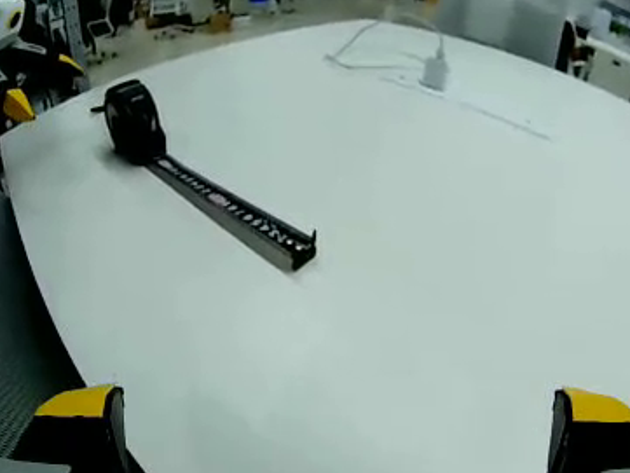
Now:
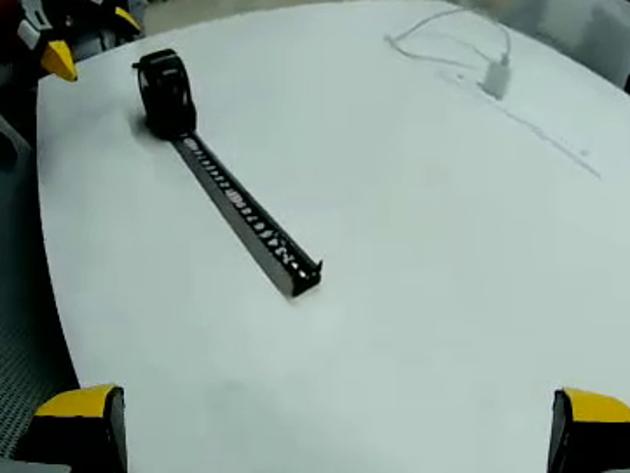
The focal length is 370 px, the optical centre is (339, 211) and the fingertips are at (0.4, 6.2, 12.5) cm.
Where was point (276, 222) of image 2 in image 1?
[264, 211]
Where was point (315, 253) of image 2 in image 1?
[306, 229]
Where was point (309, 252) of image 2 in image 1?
[301, 228]
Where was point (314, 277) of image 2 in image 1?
[310, 248]
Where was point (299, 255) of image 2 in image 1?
[292, 233]
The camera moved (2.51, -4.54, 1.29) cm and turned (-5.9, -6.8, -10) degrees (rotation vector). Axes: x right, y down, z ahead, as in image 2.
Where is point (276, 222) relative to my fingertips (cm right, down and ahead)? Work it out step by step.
Same point in image 1: (264, 211)
Lens distortion: small
Without the rotation = (264, 211) rotated by (5.9, 6.8, 10) degrees = (313, 164)
Shift in y = 164 − 222 = -58 px
Pixels from centre = 164 − 211 = -47 px
Depth = (focal length × move down − pixels from centre × move ahead) ÷ shift = (370 × (-4.54) − (-47) × 1.29) ÷ (-58) = (-1679.8 − (-60.63)) ÷ (-58) = -1619.17 ÷ (-58) = 27.9 cm
Right of the camera = (x − centre x) × depth ÷ focal length = (276 − 339) × 27.9 ÷ 370 = -4.8 cm
Down from the camera = (y − centre y) × depth ÷ focal length = (222 − 211) × 27.9 ÷ 370 = 0.8 cm
From the fingertips = (right, down, depth) − fingertips = (-4.8, 0.8, 27.9) − (0.4, 6.2, 12.5) = (-5.2, -5.4, 15.4) cm
Would the fingertips close on that exact spot? no
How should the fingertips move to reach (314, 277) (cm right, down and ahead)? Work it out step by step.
Same point in image 1: (310, 248)
Lens distortion: small
Without the rotation = (310, 248) rotated by (5.9, 6.8, 10) degrees = (351, 208)
Shift in y = 208 − 277 = -69 px
Pixels from centre = 208 − 211 = -3 px
Depth = (focal length × move down − pixels from centre × move ahead) ÷ shift = (370 × (-4.54) − (-3) × 1.29) ÷ (-69) = (-1679.8 − (-3.87)) ÷ (-69) = -1675.93 ÷ (-69) = 24.3 cm
Right of the camera = (x − centre x) × depth ÷ focal length = (314 − 339) × 24.3 ÷ 370 = -1.6 cm
Down from the camera = (y − centre y) × depth ÷ focal length = (277 − 211) × 24.3 ÷ 370 = 4.3 cm
From the fingertips = (right, down, depth) − fingertips = (-1.6, 4.3, 24.3) − (0.4, 6.2, 12.5) = (-2.0, -1.9, 11.8) cm
Would the fingertips close on that exact spot? no
